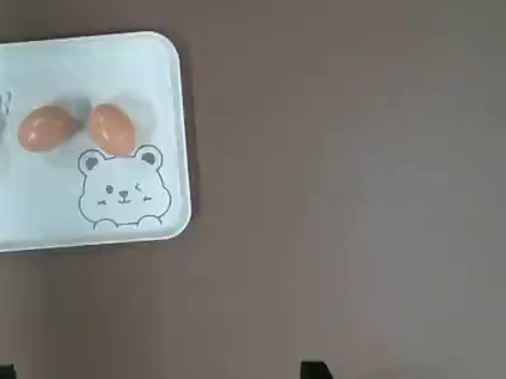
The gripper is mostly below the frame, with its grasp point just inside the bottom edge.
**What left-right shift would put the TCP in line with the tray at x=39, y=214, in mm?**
159 mm to the left to line up with the tray at x=39, y=214.

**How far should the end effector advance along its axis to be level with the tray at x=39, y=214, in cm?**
Roughly 37.9 cm ahead of the tips.

